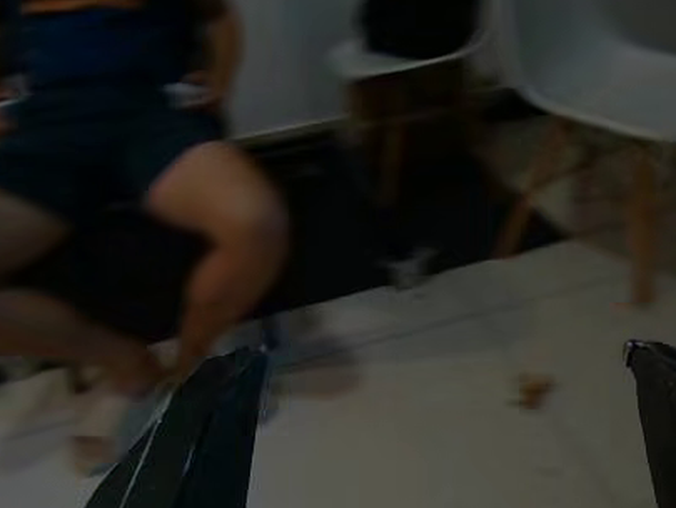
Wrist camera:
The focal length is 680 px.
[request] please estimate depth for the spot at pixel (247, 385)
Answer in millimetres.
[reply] Somewhere near 123 millimetres.
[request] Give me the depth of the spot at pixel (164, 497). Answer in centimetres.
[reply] Roughly 7.1 centimetres from the viewpoint.
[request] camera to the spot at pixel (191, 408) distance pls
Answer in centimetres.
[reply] Close to 8.7 centimetres.
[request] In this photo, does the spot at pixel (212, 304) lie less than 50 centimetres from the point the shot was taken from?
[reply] No
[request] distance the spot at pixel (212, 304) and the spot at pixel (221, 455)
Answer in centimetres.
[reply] Straight line: 104.6 centimetres.
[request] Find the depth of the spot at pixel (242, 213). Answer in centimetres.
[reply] 100.5 centimetres from the camera.
